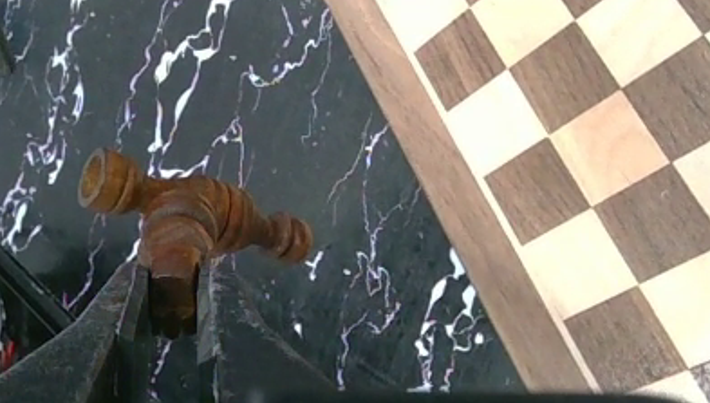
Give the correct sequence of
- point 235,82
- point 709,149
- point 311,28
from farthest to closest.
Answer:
point 235,82 → point 311,28 → point 709,149

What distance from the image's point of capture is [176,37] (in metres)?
0.456

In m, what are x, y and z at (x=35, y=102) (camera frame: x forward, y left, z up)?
(0.542, 0.233, 0.073)

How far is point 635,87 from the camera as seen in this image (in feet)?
0.950

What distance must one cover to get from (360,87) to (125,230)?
0.193 m

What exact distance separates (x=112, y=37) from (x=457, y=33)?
260 millimetres

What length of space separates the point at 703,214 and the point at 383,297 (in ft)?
0.476

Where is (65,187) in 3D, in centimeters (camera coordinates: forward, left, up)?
(51.9, 20.0, 1.0)

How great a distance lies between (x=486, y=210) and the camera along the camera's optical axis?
32.0 centimetres

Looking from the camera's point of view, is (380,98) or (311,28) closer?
(380,98)

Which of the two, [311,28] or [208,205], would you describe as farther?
[311,28]

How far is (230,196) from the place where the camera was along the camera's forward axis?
17.6cm

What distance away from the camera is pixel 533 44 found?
30.9 centimetres

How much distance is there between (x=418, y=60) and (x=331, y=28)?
7.2 cm

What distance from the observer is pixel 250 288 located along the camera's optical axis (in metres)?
0.423

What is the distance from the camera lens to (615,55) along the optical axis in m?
0.293

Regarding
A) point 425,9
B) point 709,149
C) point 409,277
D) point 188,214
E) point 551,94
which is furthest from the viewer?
point 409,277

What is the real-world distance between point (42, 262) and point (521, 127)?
37.1 centimetres

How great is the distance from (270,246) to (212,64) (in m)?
0.273

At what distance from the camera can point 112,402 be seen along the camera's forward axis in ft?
0.256

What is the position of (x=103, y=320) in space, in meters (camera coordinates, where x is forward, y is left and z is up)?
(0.104, 0.035, -0.016)

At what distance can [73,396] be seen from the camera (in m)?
0.078
